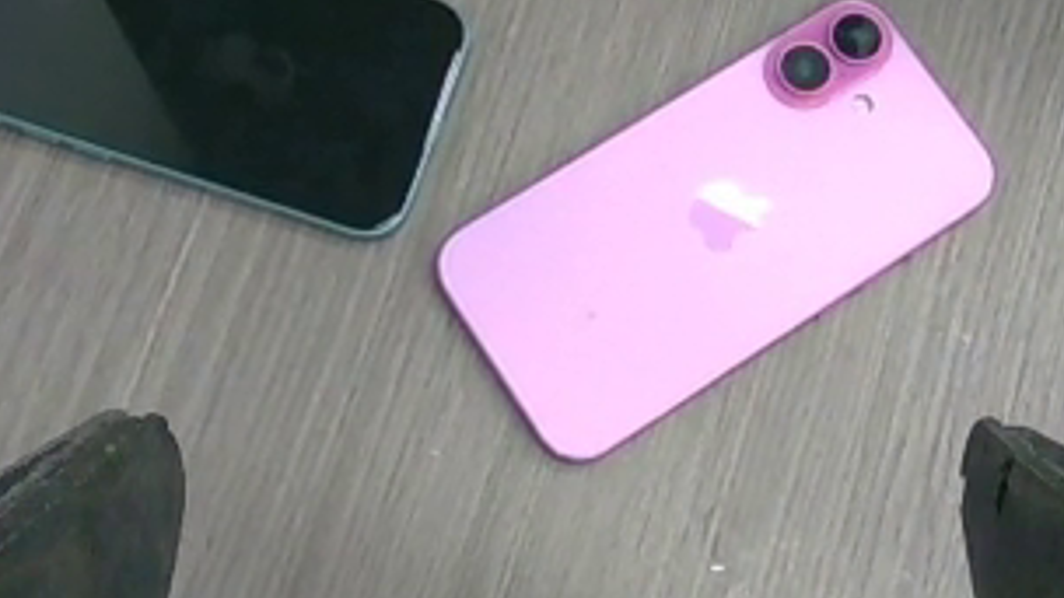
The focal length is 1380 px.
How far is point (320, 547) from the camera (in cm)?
34.6
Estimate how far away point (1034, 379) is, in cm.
37.0
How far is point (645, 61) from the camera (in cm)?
38.4
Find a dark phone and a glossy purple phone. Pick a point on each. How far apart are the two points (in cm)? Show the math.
Dark phone: pixel (134, 33), depth ≈ 36.7 cm
Glossy purple phone: pixel (750, 204), depth ≈ 37.0 cm
Offset across the image ≈ 17.1 cm
Depth offset = 37.0 - 36.7 = 0.3 cm
Straight-line distance = √(offset across the image² + depth offset²) = √(17.1² + 0.3²) = 17.1 cm
